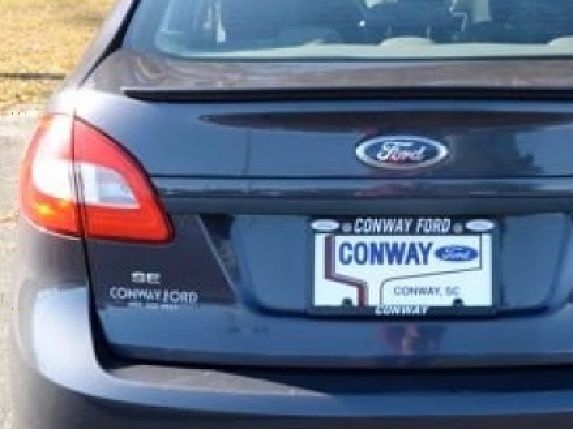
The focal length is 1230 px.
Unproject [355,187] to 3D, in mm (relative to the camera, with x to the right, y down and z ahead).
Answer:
(126, -50, 2246)

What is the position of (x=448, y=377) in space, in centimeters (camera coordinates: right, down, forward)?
(30, 30, 225)

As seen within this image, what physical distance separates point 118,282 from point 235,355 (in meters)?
0.27

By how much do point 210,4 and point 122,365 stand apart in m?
0.96

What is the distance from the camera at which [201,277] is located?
2321 millimetres

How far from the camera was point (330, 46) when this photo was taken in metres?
2.68

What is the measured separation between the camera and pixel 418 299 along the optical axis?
226 cm

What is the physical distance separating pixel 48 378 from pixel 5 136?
554 cm

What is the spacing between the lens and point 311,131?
7.46 ft

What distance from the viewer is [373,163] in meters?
2.25

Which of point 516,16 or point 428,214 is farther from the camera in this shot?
point 516,16

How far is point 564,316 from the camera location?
7.34 ft

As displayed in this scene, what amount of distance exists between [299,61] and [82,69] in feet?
1.53

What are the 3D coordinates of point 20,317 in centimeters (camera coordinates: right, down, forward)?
(-52, 20, 253)

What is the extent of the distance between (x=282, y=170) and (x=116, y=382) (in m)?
0.50

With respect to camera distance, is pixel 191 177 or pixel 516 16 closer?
pixel 191 177

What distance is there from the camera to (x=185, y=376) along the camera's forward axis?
232 cm

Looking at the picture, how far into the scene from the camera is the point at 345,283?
2278 mm

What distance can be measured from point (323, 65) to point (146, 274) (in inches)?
21.1

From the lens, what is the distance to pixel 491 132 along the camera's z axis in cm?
224

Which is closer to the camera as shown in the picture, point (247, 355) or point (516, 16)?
point (247, 355)
